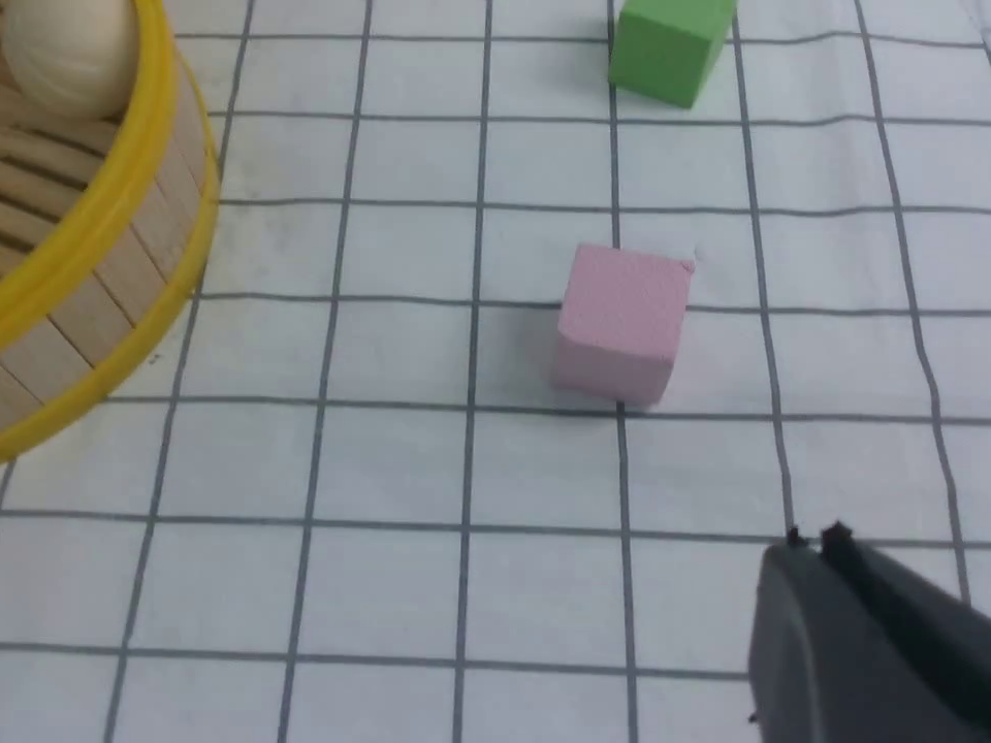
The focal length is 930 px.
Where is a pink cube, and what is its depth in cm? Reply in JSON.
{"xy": [626, 295], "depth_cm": 27.8}
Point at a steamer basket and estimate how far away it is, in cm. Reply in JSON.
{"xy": [75, 282], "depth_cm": 26.6}
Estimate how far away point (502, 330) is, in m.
0.31
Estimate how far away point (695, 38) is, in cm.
32.2
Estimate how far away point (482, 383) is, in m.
0.30
